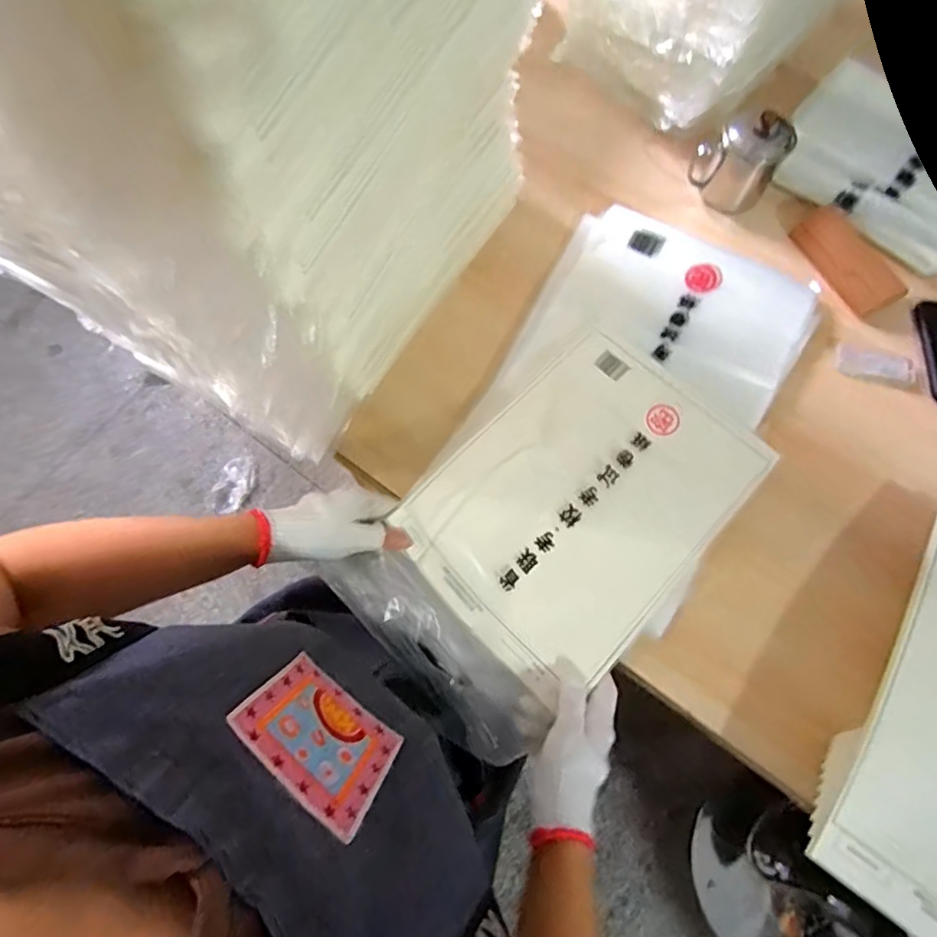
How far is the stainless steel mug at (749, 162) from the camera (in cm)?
72.0
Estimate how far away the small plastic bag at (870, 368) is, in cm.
66.8
